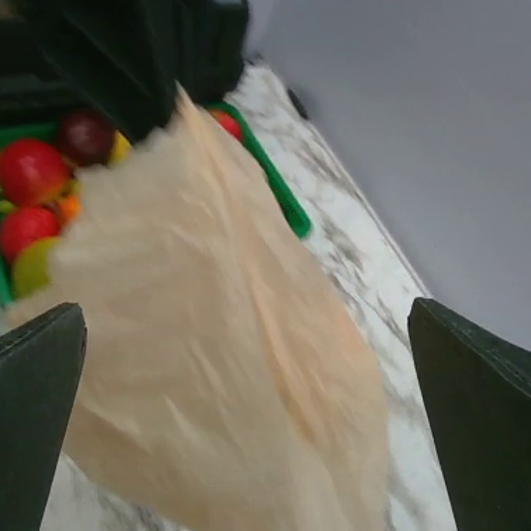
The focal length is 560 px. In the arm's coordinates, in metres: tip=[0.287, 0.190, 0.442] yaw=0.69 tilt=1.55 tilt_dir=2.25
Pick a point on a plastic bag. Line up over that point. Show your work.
Plastic bag: pixel (228, 413)
Where the gripper would land: (191, 410)
Offset right in the picture ≈ 0.013 m
Offset up in the picture ≈ 0.000 m
Picture right, in the arm's axes = (cos(yaw), sin(yaw)) = (cos(0.69), sin(0.69)) = (0.771, 0.637)
Picture up, in the arm's axes = (-sin(yaw), cos(yaw)) = (-0.637, 0.771)
Move = offset right × picture right + offset up × picture up = 0.013 × (0.771, 0.637) + 0.000 × (-0.637, 0.771) = (0.010, 0.008) m
Target = tip + move = (0.287, 0.190) + (0.010, 0.008) = (0.297, 0.198) m
Length of the move = √(0.010² + 0.008²) = 0.013 m
Lined up before moving (within 0.02 m)? 0.013 < 0.02, so yes
